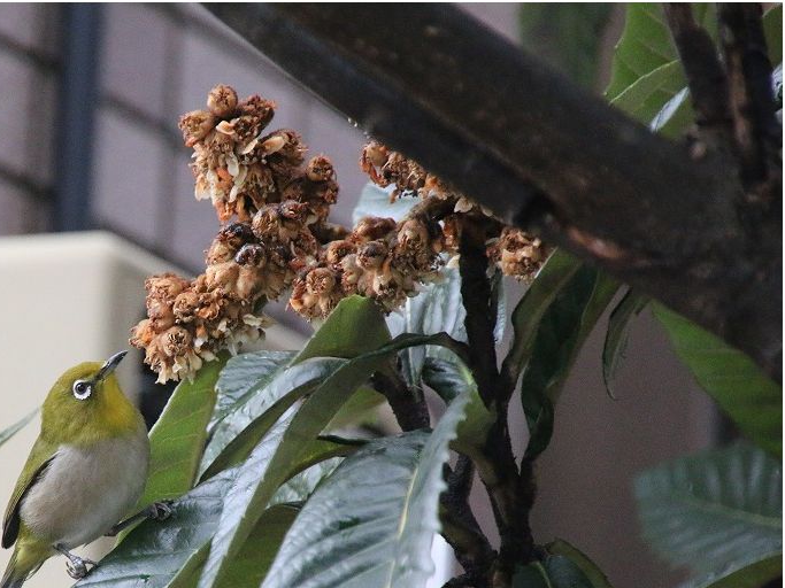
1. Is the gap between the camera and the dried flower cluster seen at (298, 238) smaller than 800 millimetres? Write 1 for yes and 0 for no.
1
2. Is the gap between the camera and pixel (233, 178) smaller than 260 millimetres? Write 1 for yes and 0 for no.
0
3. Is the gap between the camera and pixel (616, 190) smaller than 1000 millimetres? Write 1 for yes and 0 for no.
1
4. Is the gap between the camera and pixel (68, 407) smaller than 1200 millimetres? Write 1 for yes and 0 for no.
1
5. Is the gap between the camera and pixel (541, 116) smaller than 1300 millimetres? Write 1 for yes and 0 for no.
1
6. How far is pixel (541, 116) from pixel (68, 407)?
It's about 40.3 centimetres.
